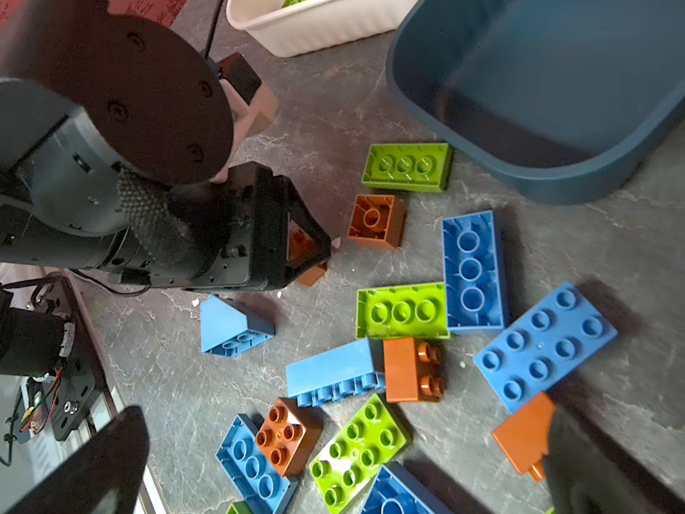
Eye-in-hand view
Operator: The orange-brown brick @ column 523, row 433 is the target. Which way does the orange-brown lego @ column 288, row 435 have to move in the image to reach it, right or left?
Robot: Right
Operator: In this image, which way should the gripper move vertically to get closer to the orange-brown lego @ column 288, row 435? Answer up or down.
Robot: Down
